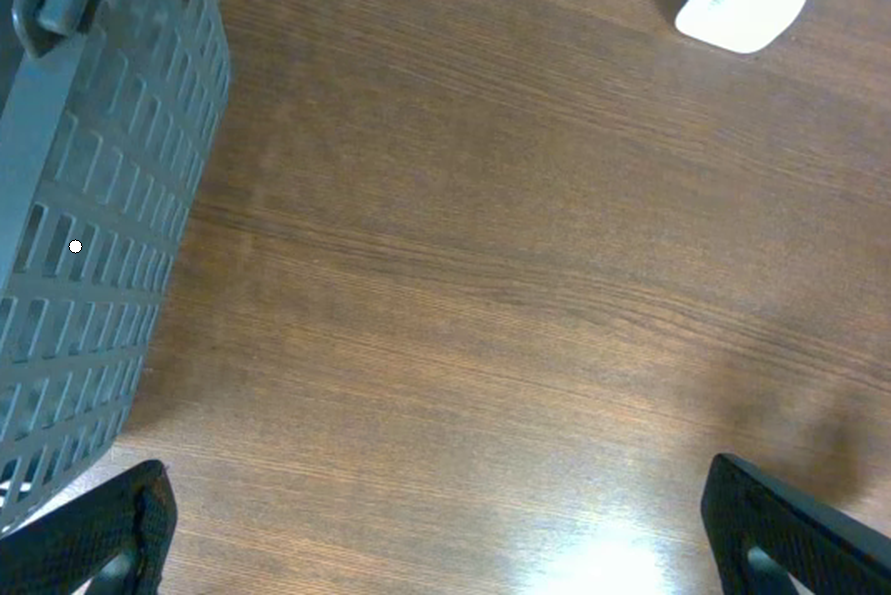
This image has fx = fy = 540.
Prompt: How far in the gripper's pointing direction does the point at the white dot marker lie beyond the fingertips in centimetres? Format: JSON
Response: {"value_cm": 16.1}

